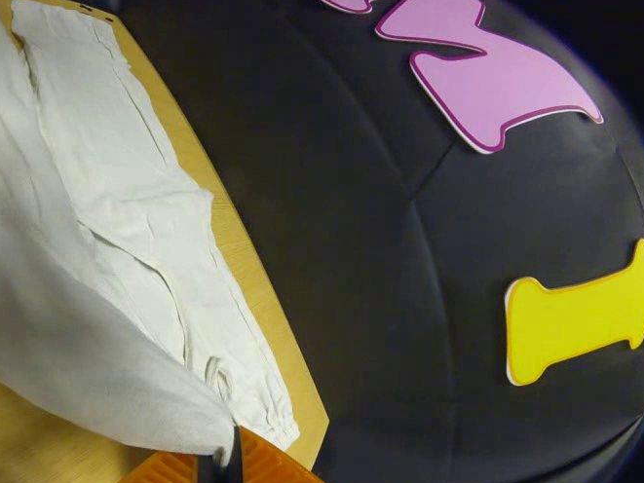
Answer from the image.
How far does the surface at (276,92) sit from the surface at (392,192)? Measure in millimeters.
Approximately 225 millimeters.
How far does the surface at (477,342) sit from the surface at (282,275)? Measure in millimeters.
Approximately 312 millimeters.
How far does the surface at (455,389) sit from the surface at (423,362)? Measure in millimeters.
Approximately 76 millimeters.
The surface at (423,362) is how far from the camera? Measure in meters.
Approximately 0.411 meters.
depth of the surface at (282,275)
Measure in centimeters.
Approximately 46.4 centimeters.
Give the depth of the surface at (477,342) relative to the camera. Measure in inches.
Approximately 14.9 inches.
